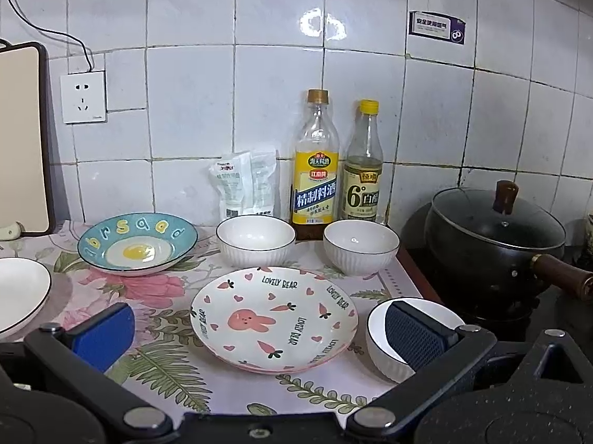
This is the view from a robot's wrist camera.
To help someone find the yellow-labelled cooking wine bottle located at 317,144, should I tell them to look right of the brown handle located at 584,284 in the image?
No
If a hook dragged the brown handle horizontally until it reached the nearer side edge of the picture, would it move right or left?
Right
